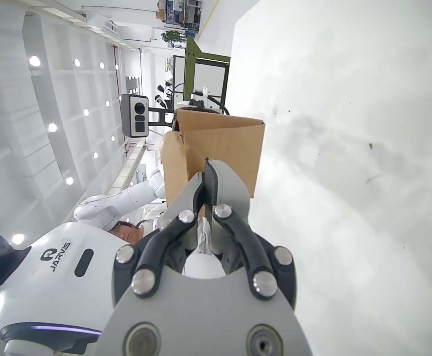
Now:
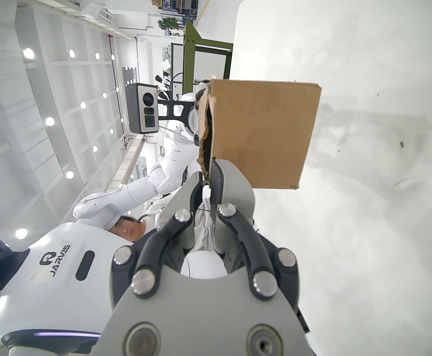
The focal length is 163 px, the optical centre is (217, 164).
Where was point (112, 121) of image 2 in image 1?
[114, 128]
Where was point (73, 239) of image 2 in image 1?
[73, 237]
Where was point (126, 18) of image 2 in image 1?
[130, 30]
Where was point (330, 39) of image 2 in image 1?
[311, 55]
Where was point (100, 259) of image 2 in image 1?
[98, 258]
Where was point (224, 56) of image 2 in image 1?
[223, 69]
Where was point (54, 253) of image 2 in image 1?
[55, 250]
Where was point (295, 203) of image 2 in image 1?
[284, 204]
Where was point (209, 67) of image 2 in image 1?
[209, 78]
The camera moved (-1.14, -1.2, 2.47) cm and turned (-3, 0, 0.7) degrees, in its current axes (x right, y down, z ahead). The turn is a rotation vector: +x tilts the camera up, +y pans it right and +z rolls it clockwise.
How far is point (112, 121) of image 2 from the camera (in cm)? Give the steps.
Match in image 1: (114, 128)
Lens distortion: too large to triangulate
Depth by eye ≈ 460.7 cm
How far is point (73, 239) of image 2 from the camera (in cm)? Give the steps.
Match in image 1: (73, 237)
Lens distortion: too large to triangulate
Depth by eye ≈ 35.2 cm
